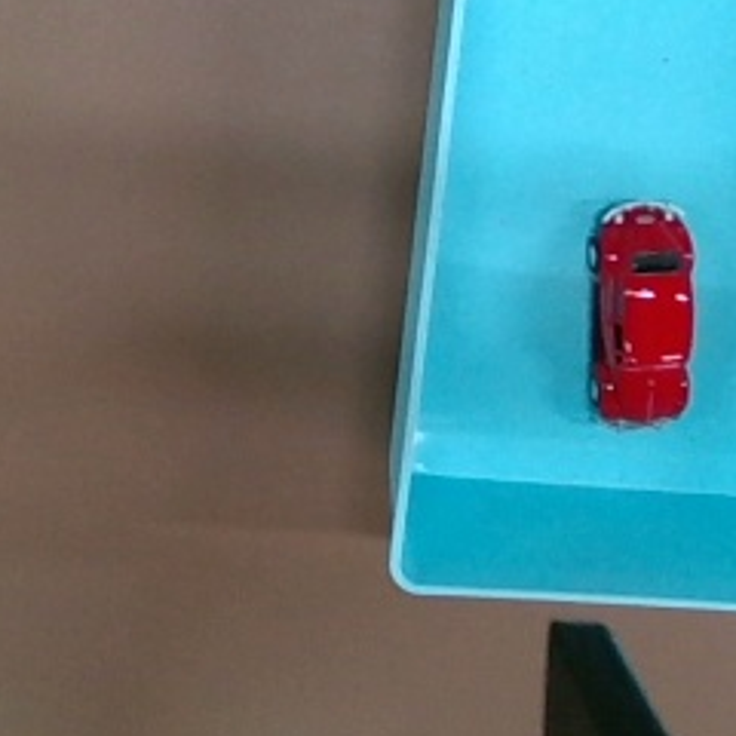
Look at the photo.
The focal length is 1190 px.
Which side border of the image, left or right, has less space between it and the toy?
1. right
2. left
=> 1. right
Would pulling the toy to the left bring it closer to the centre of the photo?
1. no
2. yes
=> 2. yes
